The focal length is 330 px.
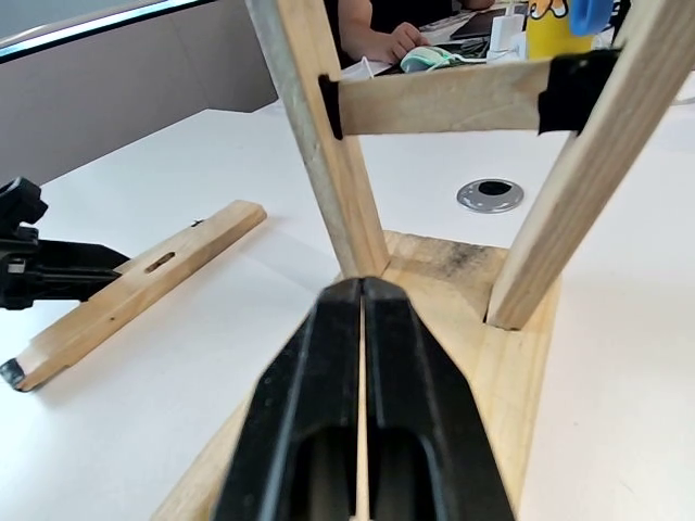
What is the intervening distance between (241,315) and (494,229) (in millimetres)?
219

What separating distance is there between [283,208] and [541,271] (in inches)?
11.29

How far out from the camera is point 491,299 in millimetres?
192

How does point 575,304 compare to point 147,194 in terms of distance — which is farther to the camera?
point 147,194

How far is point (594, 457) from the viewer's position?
14.7cm

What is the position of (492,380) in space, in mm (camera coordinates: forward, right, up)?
(160, 68, -50)

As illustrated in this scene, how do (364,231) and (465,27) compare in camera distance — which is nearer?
(364,231)

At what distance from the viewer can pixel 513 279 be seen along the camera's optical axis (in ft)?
0.532

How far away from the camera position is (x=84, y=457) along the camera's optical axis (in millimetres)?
195

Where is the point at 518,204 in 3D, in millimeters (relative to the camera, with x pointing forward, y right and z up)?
(295, 148, 64)

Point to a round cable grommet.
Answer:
[491, 195]

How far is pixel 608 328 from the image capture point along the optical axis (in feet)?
0.628

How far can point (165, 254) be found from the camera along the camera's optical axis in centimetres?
31.1

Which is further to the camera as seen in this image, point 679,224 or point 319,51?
point 679,224

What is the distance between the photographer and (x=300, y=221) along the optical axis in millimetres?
348

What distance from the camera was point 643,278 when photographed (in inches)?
8.35

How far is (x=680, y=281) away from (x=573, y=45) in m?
0.338

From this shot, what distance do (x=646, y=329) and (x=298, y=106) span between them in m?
0.224
